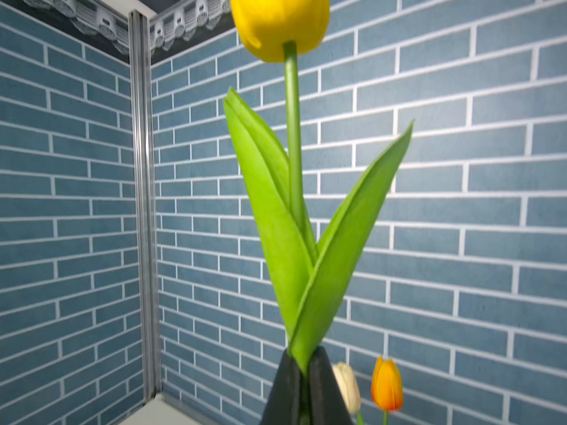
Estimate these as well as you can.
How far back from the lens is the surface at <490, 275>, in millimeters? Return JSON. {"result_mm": 300}
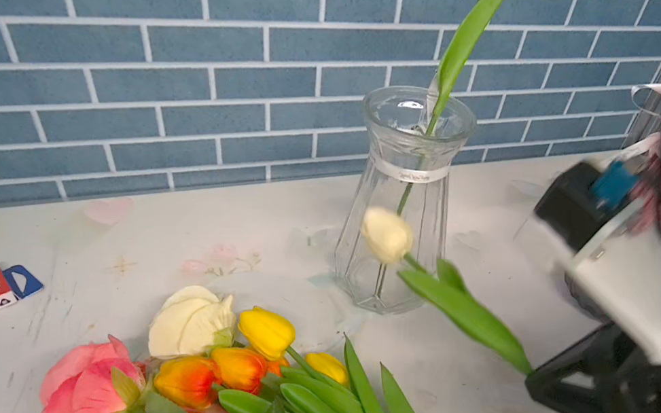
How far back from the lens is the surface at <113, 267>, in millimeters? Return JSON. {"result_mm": 469}
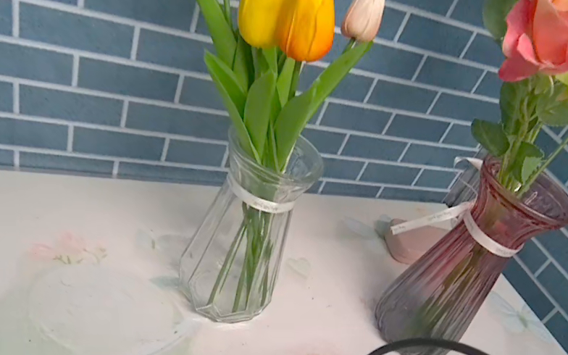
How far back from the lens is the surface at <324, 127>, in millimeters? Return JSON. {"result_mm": 770}
